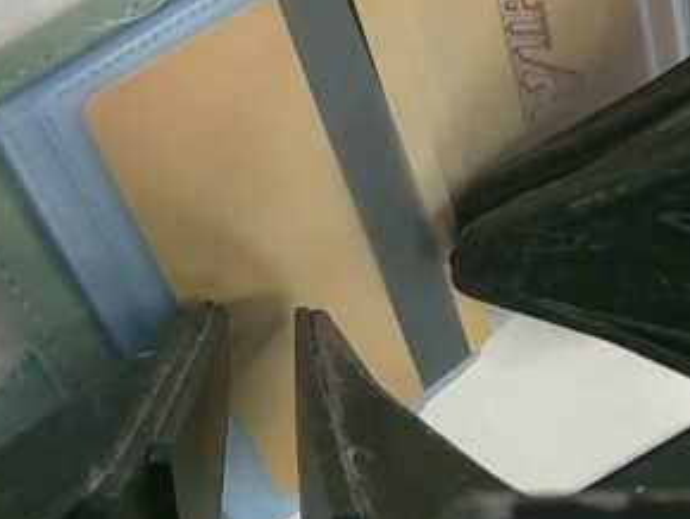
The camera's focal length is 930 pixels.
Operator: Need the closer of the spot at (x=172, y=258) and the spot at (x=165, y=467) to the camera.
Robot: The spot at (x=165, y=467).
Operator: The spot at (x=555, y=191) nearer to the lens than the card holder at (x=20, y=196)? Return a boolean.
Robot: False
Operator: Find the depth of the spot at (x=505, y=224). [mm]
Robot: 159 millimetres.
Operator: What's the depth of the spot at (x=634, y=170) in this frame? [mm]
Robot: 148 millimetres.
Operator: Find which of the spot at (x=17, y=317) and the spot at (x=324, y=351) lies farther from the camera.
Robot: The spot at (x=17, y=317).
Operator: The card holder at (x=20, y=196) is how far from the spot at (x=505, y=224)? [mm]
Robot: 79 millimetres.
